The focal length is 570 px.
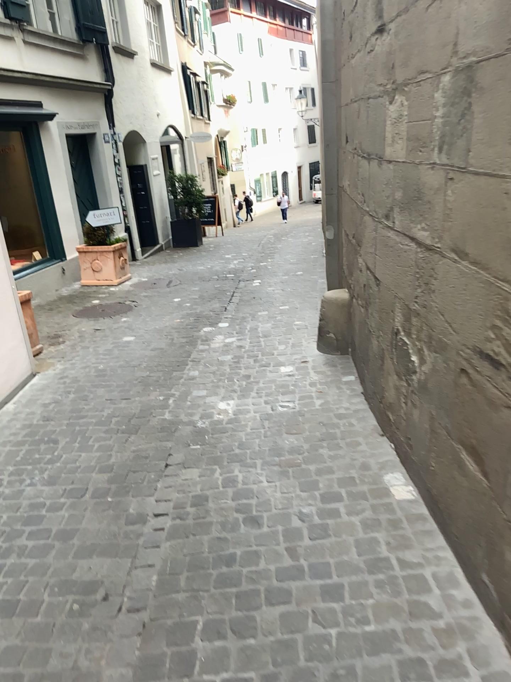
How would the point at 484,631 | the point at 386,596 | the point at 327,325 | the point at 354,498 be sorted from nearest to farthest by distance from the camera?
the point at 484,631, the point at 386,596, the point at 354,498, the point at 327,325

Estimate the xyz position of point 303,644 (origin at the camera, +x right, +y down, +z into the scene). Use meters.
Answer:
(0.16, 0.98, 1.79)

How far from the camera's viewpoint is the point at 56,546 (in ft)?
7.87

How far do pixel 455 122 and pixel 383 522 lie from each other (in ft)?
5.04

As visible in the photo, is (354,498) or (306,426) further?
(306,426)

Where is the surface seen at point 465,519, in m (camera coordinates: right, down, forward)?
(0.70, 0.62, 1.89)

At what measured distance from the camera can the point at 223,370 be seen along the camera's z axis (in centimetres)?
422

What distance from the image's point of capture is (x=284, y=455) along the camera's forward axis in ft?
9.66

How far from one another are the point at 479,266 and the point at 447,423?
62 centimetres

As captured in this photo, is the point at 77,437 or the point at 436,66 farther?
the point at 77,437

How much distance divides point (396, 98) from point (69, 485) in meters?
2.39

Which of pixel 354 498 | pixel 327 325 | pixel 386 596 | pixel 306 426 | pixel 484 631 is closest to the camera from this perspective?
pixel 484 631

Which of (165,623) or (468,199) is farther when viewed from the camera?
(165,623)

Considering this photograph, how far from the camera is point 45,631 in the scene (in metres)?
1.96

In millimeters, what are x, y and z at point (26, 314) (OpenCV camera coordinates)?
(-1782, -150, 4430)

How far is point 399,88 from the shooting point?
7.96 ft

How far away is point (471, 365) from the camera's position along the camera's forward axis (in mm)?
1840

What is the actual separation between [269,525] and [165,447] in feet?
3.12

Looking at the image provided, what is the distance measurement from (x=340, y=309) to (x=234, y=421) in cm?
143

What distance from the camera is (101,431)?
3.38 metres

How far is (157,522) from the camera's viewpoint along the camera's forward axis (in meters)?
2.51

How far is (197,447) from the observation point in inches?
123

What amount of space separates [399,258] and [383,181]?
45cm
